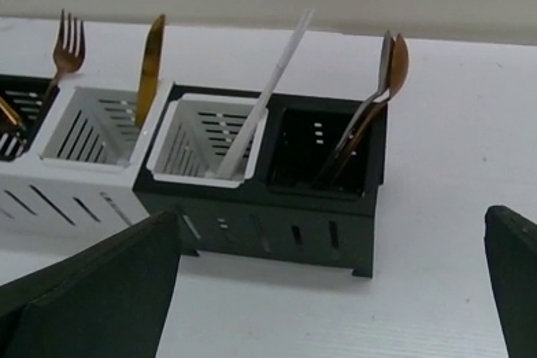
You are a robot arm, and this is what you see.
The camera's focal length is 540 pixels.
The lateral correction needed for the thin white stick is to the left.
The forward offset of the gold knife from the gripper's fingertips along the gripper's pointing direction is 27.5 cm.
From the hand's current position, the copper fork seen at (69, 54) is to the left.
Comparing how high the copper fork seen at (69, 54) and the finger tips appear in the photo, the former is higher.
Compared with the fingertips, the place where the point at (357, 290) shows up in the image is lower.
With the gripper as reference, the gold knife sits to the left.
